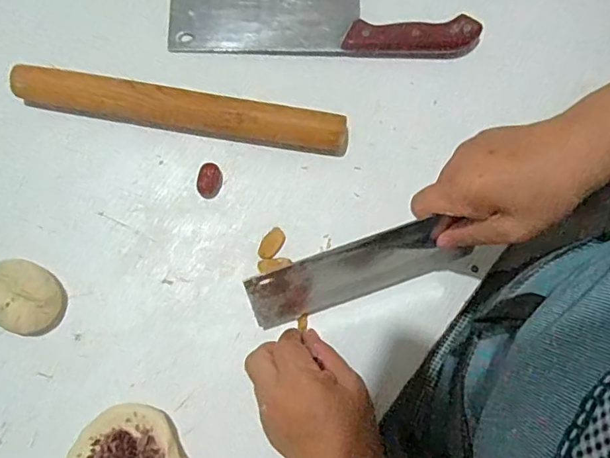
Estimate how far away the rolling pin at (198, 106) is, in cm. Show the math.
Edges: (9, 82), (348, 138)
Actual size ≈ 30.1 cm
Size in the image = √((348 − 9)² + (138 − 82)²) = 344 px
Focal length ≈ 510 px
Distance = focal length × actual size ÷ size in the image = 510 × 30.1 ÷ 344 = 44.6 cm
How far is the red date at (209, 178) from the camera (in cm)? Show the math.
Edges: (209, 162), (209, 199)
Actual size ≈ 3.2 cm
Size in the image = 199 − 162 = 37 px
Distance = focal length × actual size ÷ size in the image = 510 × 3.2 ÷ 37 = 44.1 cm
